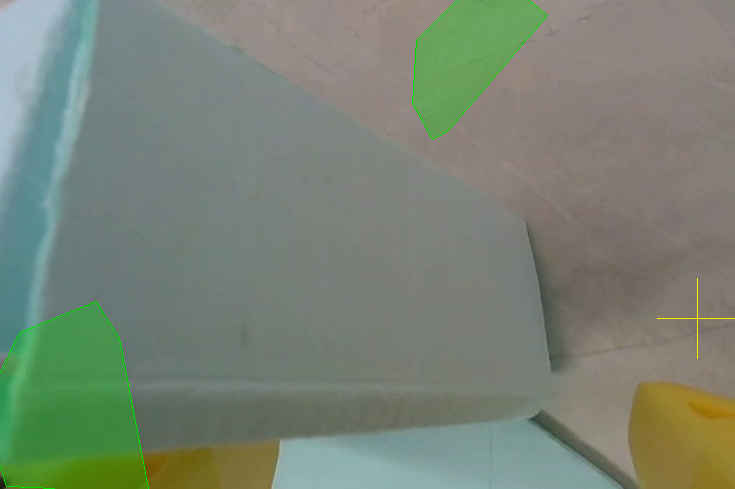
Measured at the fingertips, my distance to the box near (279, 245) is 4.5 cm.
